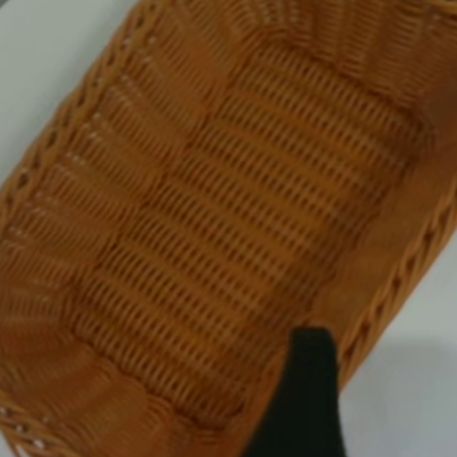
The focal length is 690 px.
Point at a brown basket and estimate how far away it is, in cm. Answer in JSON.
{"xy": [241, 216], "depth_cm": 46.6}
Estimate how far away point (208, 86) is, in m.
0.468
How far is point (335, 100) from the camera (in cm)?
46.6
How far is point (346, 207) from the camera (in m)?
0.456
